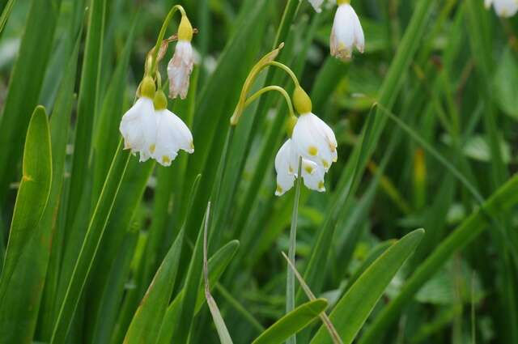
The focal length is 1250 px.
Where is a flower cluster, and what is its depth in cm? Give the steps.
Location: (153, 103)
Opposite edges: (146, 159), (182, 9)
Apparent span = sqrt((182 - 146)^2 + (159 - 9)^2) = 154 px
Real span ≈ 4.8 cm
Distance = focal length * real span / apparent span = 1250 * 4.8 / 154 = 39.0 cm
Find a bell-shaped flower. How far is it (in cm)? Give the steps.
Location: (141, 123)
Opposite edges: (140, 160), (146, 77)
Apparent span = sqrt((146 - 140)^2 + (160 - 77)^2) = 83 px
Real span ≈ 2.6 cm
Distance = focal length * real span / apparent span = 1250 * 2.6 / 83 = 39.2 cm
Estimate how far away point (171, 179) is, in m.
0.525
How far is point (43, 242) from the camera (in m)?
0.456
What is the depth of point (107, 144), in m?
0.520
